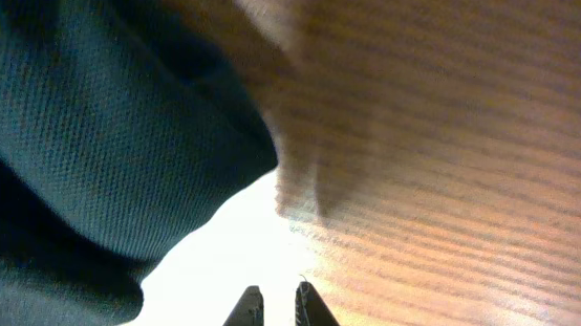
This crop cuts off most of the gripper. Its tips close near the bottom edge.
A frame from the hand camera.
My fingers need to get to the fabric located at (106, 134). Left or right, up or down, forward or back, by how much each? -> 1 inch left, 2 inches up, 0 inches back.
